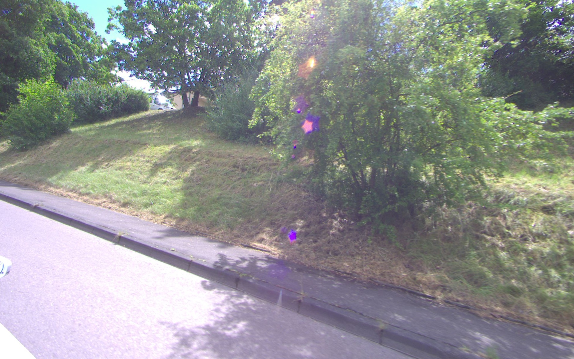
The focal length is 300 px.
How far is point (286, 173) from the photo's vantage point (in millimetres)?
8644

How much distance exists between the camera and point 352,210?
22.0 feet

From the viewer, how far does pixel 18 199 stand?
8540 millimetres

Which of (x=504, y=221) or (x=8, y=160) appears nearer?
(x=504, y=221)

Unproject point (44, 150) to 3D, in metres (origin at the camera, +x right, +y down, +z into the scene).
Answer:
(-13.78, -2.04, 16.66)

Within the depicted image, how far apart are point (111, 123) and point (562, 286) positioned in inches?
1095

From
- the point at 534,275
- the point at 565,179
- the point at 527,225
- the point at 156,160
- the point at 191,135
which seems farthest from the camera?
the point at 191,135

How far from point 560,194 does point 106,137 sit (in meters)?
18.4

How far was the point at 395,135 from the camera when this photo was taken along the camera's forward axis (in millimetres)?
6531

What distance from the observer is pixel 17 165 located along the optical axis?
1501 cm

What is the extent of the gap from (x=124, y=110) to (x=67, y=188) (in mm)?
20199

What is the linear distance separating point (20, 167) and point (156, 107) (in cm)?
1825

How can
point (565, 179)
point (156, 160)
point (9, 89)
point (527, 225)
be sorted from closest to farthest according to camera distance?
point (527, 225)
point (565, 179)
point (156, 160)
point (9, 89)

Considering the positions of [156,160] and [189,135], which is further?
[189,135]

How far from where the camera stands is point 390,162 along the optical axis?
5559 mm

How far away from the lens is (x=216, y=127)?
15808 mm

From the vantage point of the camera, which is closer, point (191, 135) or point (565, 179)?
point (565, 179)

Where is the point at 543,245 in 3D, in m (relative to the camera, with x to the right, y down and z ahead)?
(4.37, 0.96, 5.05)

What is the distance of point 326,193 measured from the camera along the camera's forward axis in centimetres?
757

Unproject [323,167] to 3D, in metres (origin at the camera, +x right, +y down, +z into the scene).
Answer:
(0.73, -0.40, 6.19)

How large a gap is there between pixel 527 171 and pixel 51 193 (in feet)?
49.6

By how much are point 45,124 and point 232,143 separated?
14.8 meters

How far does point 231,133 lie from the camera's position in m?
13.7
